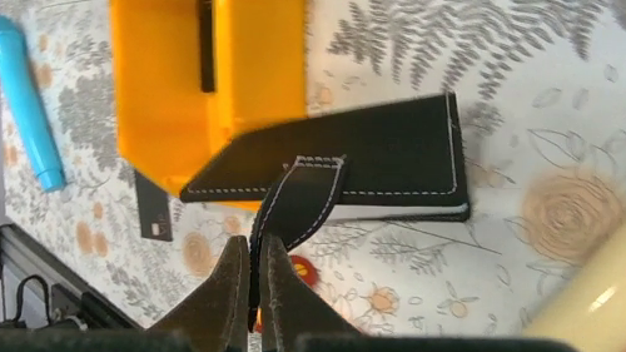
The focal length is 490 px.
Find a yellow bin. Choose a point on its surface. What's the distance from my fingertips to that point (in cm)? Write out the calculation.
Where the fingertips would meet: at (257, 248), depth ≈ 14.9 cm
Yellow bin: at (174, 124), depth ≈ 37.1 cm
Ahead = object depth − fingertip depth = 37.1 − 14.9 = 22.2 cm
Right of the fingertips ≈ -6.5 cm
Down from the fingertips ≈ -6.4 cm
Distance = √(ahead² + right² + down²) = √(22.2² + (-6.5)² + (-6.4)²) = 24.0 cm
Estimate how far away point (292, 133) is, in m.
0.225
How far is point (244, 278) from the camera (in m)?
0.108
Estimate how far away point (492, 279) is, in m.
0.257
